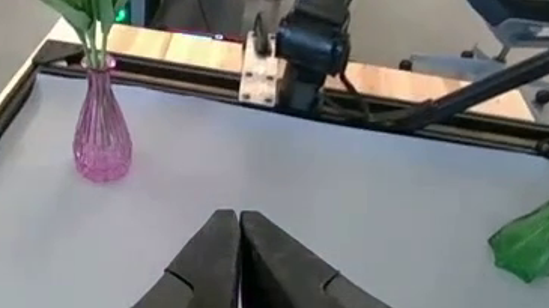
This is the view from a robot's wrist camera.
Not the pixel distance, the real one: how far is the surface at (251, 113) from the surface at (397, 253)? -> They're about 255 mm apart.
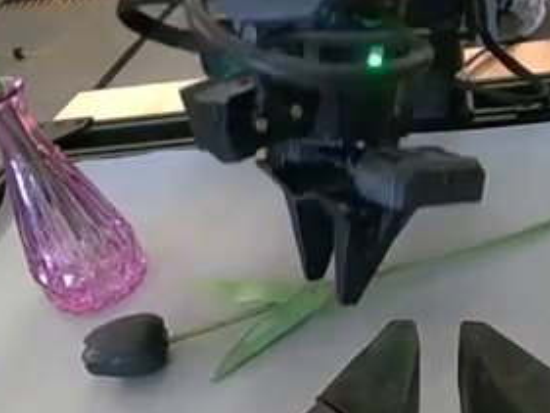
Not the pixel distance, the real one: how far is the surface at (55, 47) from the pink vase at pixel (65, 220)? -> They're about 3769 mm apart.
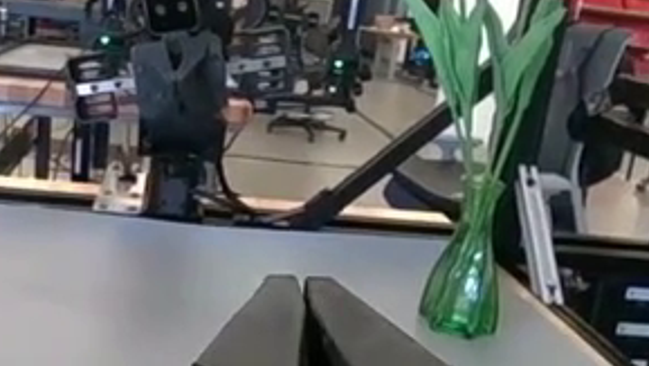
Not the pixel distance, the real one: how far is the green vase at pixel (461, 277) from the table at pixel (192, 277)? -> They're about 231 mm apart.
